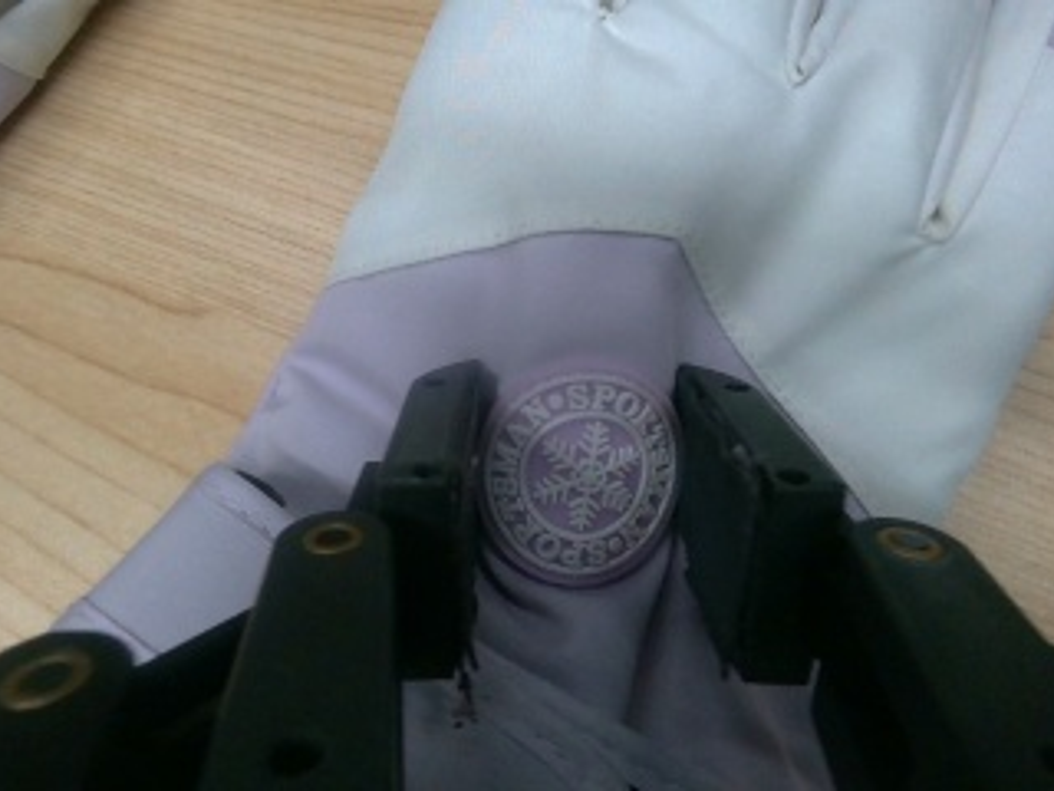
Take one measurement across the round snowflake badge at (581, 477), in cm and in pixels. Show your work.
Actual span ≈ 2.7 cm
Edges: (581, 374), (581, 585)
Span in pixels = 585 − 374 = 211 px
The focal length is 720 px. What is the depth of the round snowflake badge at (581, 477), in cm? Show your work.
Distance from the camera = focal length × actual span / span in pixels = 720 × 2.7 / 211 = 9.2 cm
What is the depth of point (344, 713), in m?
0.048
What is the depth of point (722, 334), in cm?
11.0
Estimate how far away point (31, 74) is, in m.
0.152
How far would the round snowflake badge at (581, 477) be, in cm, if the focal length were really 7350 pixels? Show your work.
Distance from the camera = focal length × actual span / span in pixels = 7350 × 2.7 / 211 = 94.1 cm
